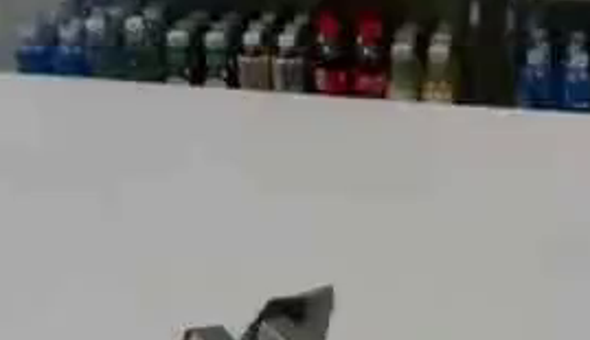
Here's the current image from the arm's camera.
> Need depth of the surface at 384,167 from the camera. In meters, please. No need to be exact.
0.50 m
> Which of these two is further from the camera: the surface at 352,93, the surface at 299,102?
the surface at 352,93
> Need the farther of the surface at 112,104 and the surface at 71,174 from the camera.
the surface at 112,104
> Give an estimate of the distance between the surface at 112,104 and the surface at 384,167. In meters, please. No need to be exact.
0.24 m
